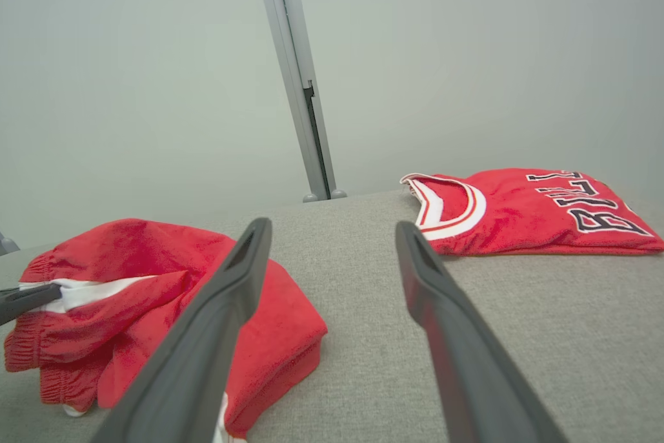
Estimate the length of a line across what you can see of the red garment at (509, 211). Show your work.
Real size ≈ 20.6 cm
Edge pixels: (420, 212), (632, 211)
Apparent size = √((632 - 420)² + (212 - 211)²) = 212 px
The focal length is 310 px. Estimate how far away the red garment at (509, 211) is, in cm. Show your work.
Distance from the camera = focal length · real size / apparent size = 310 · 20.6 / 212 = 30.1 cm
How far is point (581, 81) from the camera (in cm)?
61.3
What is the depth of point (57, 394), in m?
0.210
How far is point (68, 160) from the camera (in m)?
0.783
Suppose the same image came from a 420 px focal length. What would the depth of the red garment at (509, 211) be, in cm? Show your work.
Distance from the camera = focal length · real size / apparent size = 420 · 20.6 / 212 = 40.8 cm
